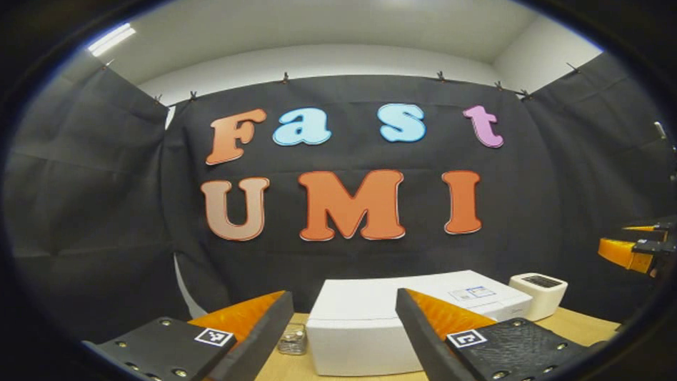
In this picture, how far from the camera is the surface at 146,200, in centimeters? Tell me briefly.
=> The surface at 146,200 has a depth from the camera of 76.6cm.
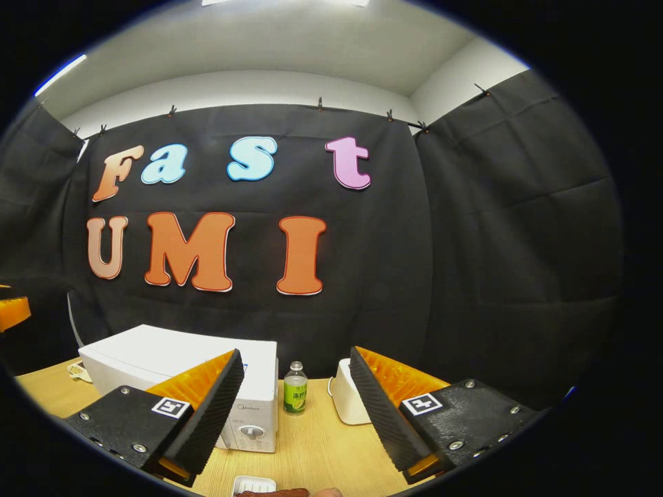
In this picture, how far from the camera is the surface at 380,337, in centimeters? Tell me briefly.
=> The surface at 380,337 has a depth from the camera of 78.6cm.
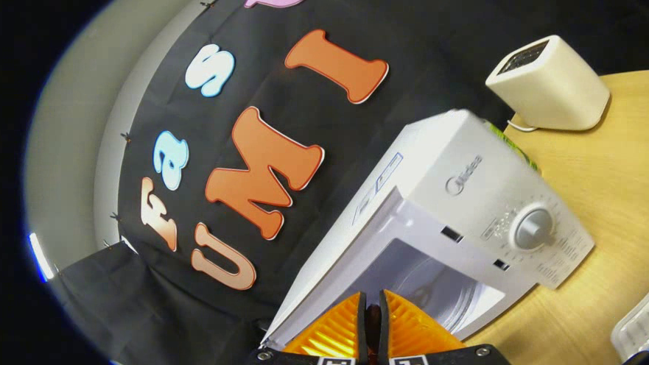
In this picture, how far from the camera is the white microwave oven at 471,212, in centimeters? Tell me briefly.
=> The white microwave oven at 471,212 has a depth from the camera of 13.5cm.
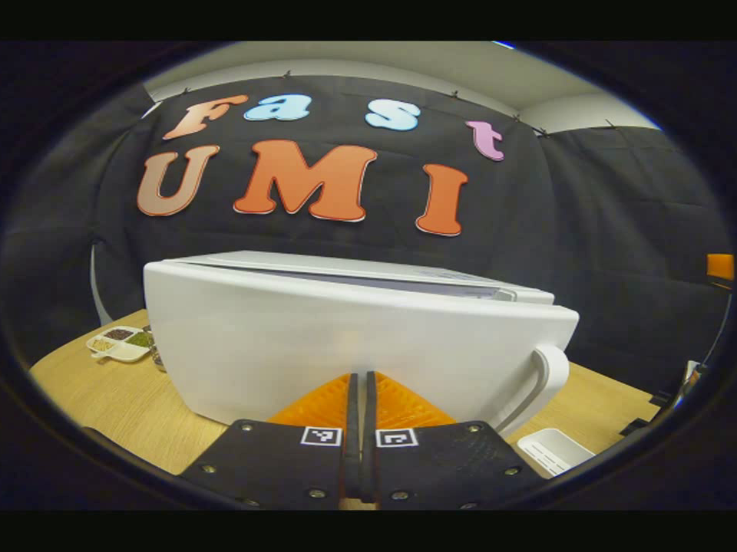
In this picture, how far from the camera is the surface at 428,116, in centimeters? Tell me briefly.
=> The surface at 428,116 has a depth from the camera of 66.8cm.
